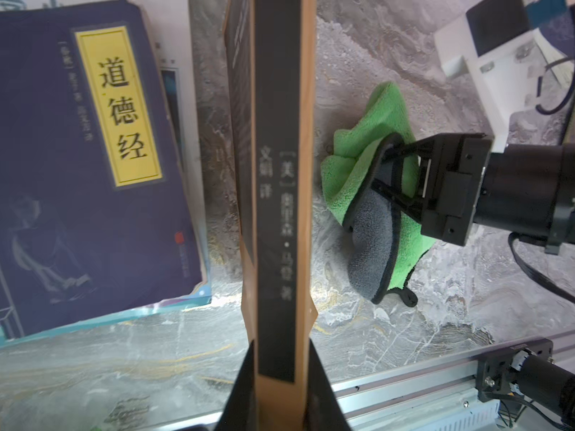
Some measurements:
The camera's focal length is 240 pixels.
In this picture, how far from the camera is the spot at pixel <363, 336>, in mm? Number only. 299
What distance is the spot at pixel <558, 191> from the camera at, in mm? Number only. 147
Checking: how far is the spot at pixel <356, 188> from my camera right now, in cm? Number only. 20.9
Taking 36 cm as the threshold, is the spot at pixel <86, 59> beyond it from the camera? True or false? False
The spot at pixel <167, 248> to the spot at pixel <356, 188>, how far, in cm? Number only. 15.5
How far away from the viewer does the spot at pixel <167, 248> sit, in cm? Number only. 16.9
